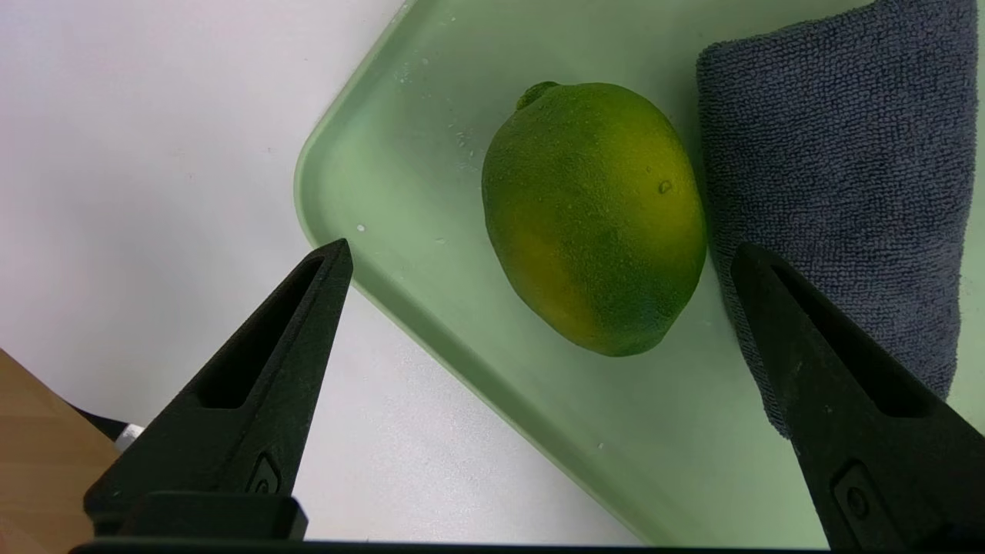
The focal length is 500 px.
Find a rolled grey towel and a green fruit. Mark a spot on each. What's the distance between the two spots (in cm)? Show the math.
Rolled grey towel: at (839, 185), depth ≈ 13.3 cm
Green fruit: at (592, 215), depth ≈ 12.5 cm
Gap in the image plane ≈ 6.8 cm
Depth gap = 13.3 − 12.5 = 0.8 cm
Total distance = √(gap in the image plane² + depth gap²) = √(6.8² + 0.8²) = 6.8 cm
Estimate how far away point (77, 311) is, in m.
0.237
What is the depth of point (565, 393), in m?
0.207
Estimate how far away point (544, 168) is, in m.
0.127
